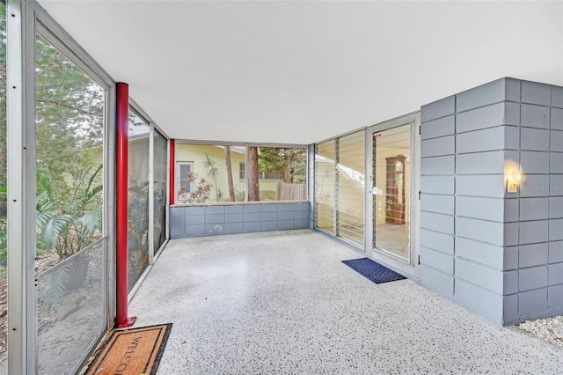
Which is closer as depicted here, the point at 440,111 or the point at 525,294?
the point at 525,294

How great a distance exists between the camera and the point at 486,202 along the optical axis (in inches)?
83.4

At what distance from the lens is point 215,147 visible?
5.40 metres

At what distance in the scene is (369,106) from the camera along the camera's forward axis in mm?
2820

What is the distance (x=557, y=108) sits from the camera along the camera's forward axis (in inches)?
86.4

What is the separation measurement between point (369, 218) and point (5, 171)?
3897 millimetres

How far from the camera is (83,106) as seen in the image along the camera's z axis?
162 cm

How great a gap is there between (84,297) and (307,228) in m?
4.73

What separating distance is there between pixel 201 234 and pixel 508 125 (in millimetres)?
5055

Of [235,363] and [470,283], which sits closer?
[235,363]

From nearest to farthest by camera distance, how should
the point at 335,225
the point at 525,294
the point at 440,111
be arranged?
1. the point at 525,294
2. the point at 440,111
3. the point at 335,225

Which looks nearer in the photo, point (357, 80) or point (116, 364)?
point (116, 364)

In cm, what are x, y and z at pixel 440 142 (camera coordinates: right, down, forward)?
(173, -49, 256)

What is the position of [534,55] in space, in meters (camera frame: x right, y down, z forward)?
(1.75, -0.92, 1.62)

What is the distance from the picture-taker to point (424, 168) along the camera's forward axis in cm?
277

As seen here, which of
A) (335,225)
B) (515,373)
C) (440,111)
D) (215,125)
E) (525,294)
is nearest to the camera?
(515,373)

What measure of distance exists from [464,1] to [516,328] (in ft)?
8.33

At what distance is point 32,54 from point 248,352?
215 cm

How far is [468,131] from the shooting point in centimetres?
228

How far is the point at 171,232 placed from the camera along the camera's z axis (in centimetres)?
493

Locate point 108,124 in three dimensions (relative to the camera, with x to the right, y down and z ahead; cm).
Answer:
(-143, -52, 193)

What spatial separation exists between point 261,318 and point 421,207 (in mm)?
2191

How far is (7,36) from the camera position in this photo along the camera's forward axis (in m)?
1.04
